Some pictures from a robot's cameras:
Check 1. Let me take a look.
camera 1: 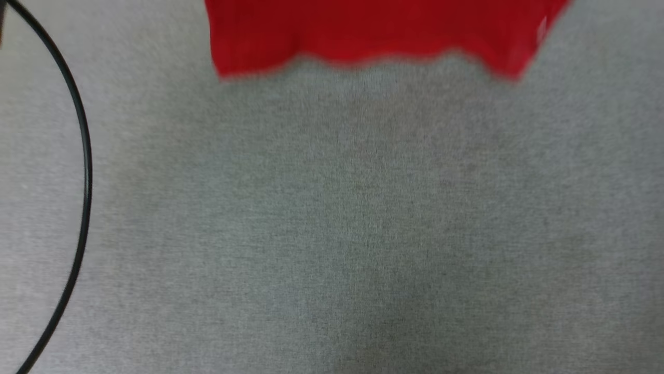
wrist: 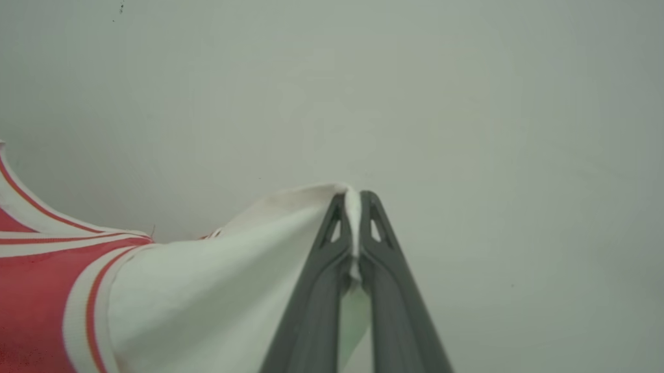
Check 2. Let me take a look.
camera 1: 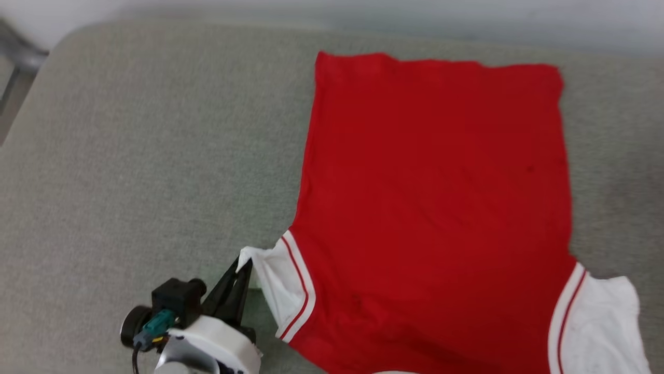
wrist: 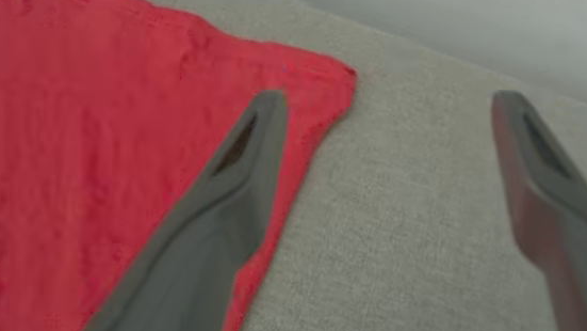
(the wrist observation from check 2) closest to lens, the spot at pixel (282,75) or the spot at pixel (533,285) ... the spot at pixel (533,285)
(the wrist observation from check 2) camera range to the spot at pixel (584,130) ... 34.2 cm
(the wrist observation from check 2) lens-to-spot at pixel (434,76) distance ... 35.2 cm
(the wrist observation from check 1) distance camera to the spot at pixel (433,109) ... 38.2 cm
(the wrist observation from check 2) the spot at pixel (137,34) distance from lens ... 35.4 cm
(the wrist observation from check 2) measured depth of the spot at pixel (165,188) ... 30.5 cm
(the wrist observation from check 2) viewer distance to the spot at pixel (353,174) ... 31.1 cm
